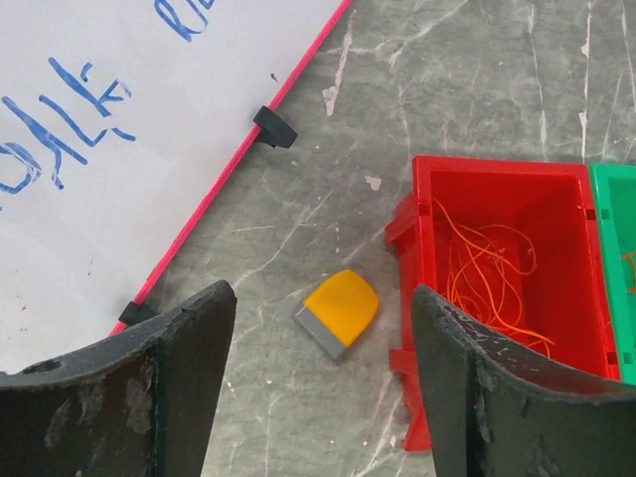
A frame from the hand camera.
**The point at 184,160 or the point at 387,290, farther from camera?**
point at 387,290

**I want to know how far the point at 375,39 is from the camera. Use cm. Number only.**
36.6

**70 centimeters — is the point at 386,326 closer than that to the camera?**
yes

